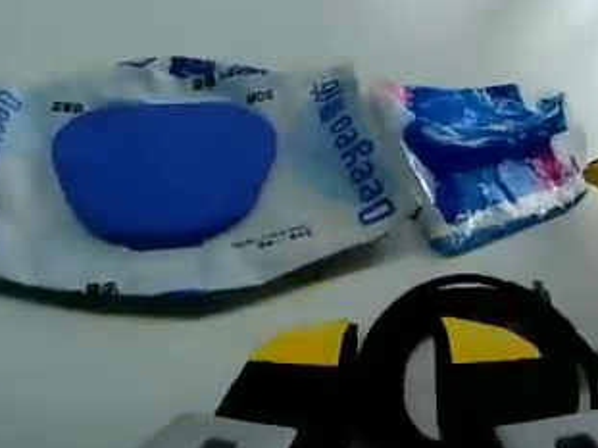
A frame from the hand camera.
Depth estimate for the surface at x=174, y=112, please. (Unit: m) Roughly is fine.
approximately 0.18 m

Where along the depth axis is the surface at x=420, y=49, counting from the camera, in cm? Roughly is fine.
approximately 27 cm

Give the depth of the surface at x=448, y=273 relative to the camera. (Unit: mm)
approximately 178 mm

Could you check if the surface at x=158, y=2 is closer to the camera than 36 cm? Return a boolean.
true

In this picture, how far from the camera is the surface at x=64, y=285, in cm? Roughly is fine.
approximately 14 cm

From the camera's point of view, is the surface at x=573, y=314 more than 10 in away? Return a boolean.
false

